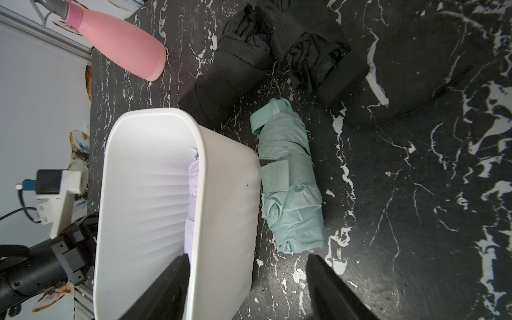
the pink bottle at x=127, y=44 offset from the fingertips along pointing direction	32.1 centimeters
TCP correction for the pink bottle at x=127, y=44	22.7 centimeters left, 12.1 centimeters up
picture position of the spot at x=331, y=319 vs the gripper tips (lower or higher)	lower
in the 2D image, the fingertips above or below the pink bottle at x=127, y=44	below
